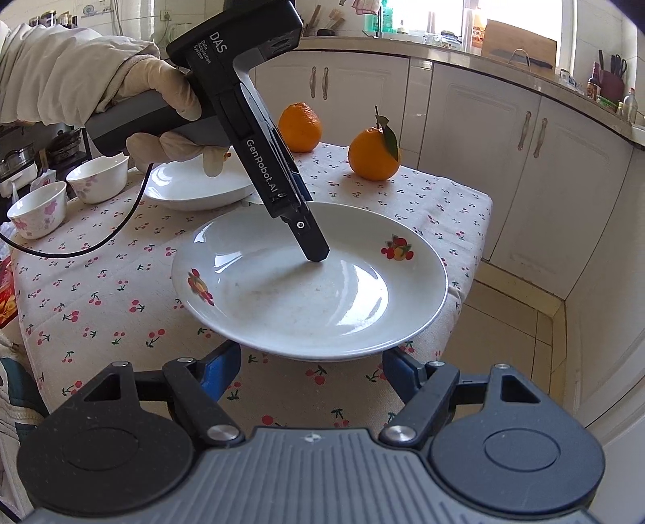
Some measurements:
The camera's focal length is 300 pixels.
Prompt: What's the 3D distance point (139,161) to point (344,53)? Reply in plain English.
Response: Roughly 1.086 m in a straight line.

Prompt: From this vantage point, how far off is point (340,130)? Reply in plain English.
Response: Looks like 1.135 m.

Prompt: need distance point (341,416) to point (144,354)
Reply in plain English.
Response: About 0.141 m apart.

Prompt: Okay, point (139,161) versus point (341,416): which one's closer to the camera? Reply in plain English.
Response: That's point (341,416).

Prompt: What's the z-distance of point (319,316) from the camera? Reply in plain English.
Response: I'd estimate 0.165 m.

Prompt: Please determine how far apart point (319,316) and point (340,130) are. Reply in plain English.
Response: It's about 1.159 m.

